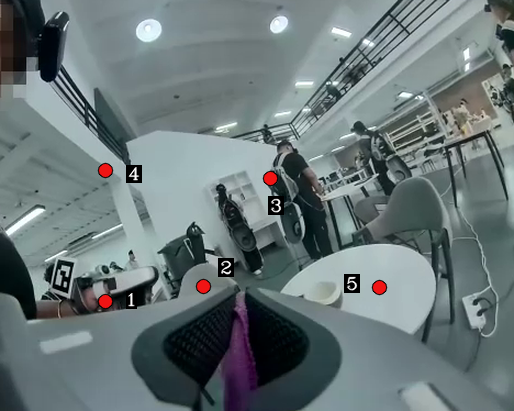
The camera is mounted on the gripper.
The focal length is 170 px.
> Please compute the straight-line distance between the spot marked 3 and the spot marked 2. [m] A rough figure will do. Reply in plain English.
Looks like 1.3 metres.
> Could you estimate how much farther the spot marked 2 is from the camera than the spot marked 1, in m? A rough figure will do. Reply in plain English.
It's 0.8 metres deeper.
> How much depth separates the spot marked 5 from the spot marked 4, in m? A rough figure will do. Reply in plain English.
Around 1.6 metres deeper.
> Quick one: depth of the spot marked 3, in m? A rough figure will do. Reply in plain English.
The depth is 1.8 metres.
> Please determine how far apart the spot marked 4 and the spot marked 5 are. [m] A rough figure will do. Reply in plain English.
Around 3.2 metres, point to point.
